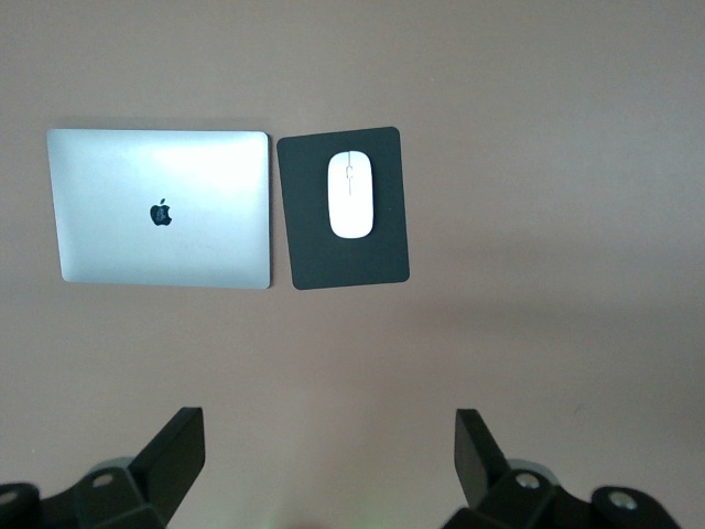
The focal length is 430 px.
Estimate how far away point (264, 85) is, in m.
0.56
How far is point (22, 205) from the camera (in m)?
0.60
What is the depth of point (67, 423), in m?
0.66
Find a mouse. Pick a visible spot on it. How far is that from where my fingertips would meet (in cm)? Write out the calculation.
Where the fingertips would meet: pixel (329, 430), depth ≈ 16.4 cm
Mouse: pixel (350, 195), depth ≈ 55.8 cm
Ahead = object depth − fingertip depth = 55.8 − 16.4 = 39.4 cm
Right of the fingertips ≈ 0.4 cm
Down from the fingertips ≈ -15.8 cm
Distance = √(ahead² + right² + down²) = √(39.4² + 0.4² + (-15.8)²) = 42.5 cm
